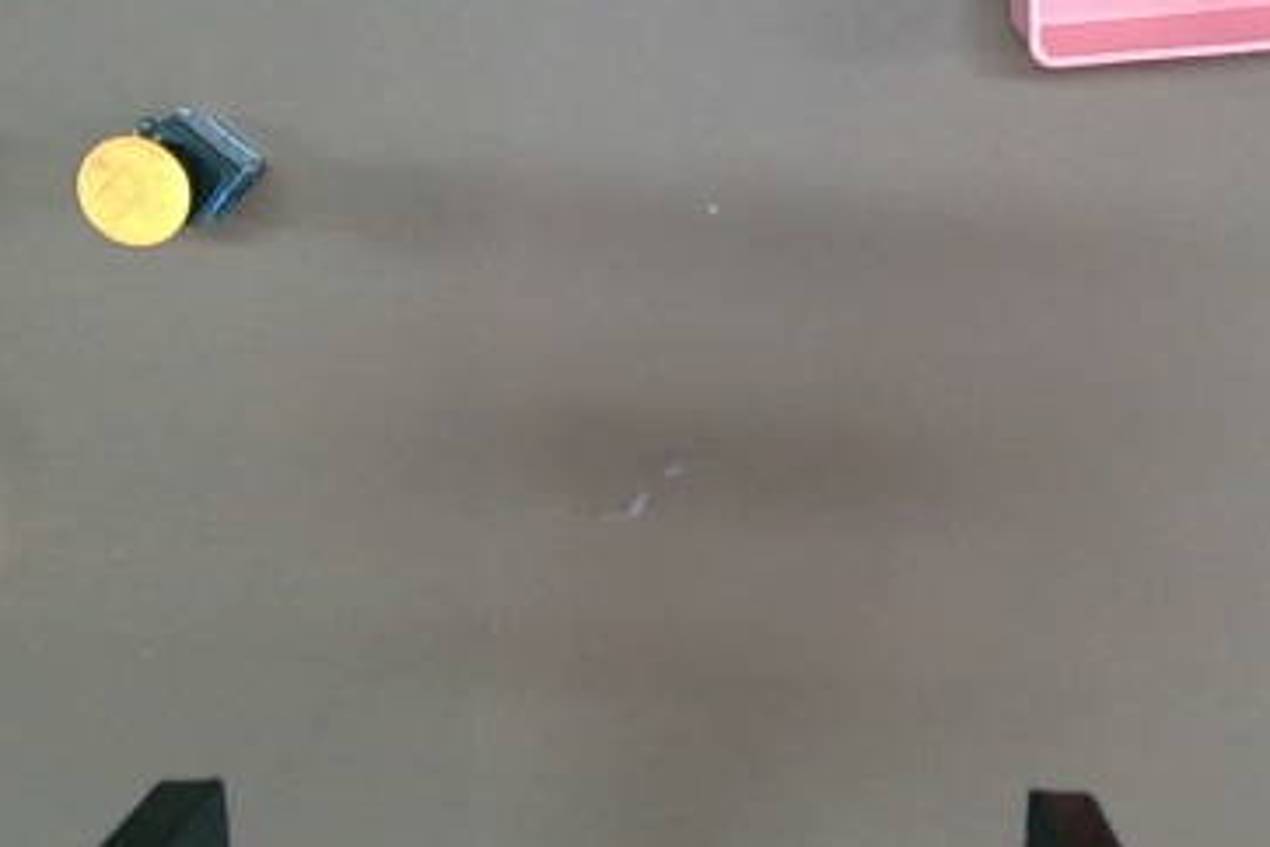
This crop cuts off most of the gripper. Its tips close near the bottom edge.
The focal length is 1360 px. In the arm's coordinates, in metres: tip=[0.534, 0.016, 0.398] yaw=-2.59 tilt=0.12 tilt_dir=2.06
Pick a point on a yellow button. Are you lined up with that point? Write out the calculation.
Yellow button: pixel (134, 187)
Spot straight below the gripper: (700, 242)
Gap right in the image ≈ -0.197 m
Gap up in the image ≈ 0.034 m
Image right, in the arm's axes = (cos(yaw), sin(yaw)) = (cos(-2.59), sin(-2.59)) = (-0.852, -0.524)
Image up, in the arm's axes = (-sin(yaw), cos(yaw)) = (0.524, -0.852)
Move = gap right · image right + gap up · image up = -0.197 · (-0.852, -0.524) + 0.034 · (0.524, -0.852) = (0.186, 0.074) m
New position = tip + move = (0.534, 0.016) + (0.186, 0.074) = (0.720, 0.090) m
Distance to move = √(0.186² + 0.074²) = 0.200 m
Lined up (within 0.02 m)? 0.200 ≥ 0.02, so no
